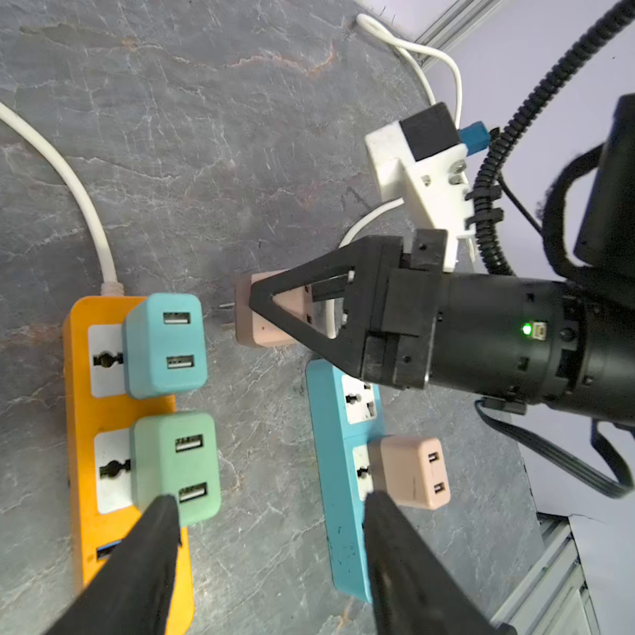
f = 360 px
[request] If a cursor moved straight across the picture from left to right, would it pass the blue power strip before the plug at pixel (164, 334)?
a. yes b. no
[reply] b.
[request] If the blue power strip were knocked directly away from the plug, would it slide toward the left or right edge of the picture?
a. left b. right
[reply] b.
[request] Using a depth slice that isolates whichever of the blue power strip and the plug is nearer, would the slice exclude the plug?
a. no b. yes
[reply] a.
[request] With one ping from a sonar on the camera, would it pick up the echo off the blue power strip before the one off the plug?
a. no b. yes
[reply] a.
